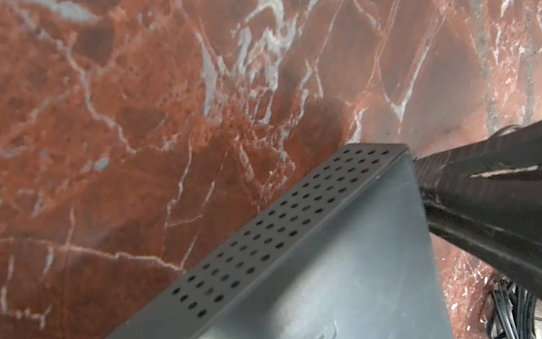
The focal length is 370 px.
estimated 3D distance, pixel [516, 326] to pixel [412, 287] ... 5.8 in
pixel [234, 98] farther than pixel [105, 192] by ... 0.8 in
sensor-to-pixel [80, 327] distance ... 3.3 in
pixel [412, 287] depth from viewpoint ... 4.6 in
